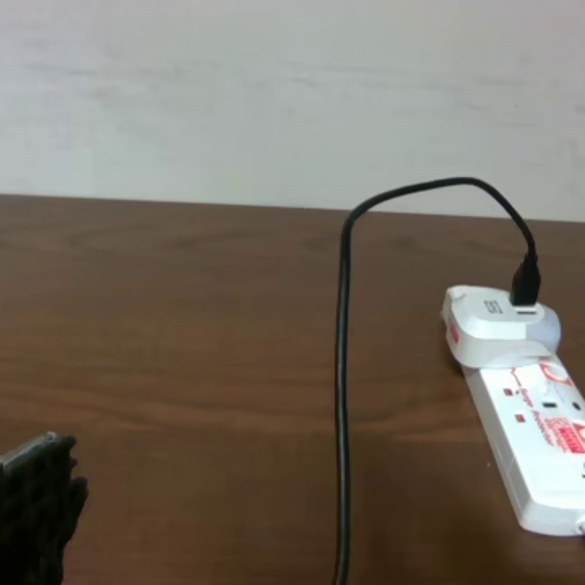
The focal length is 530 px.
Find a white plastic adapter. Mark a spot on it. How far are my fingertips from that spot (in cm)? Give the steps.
Where the fingertips would meet: at (323, 483), depth ≈ 9.5 cm
White plastic adapter: at (545, 433), depth ≈ 29.8 cm
Ahead = object depth - fingertip depth = 29.8 - 9.5 = 20.3 cm
Right of the fingertips ≈ 12.5 cm
Down from the fingertips ≈ 4.6 cm
Straight-line distance = √(ahead² + right² + down²) = √(20.3² + 12.5² + 4.6²) = 24.3 cm
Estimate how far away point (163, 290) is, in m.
0.46
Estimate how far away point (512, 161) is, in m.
0.60
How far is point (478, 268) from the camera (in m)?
0.51
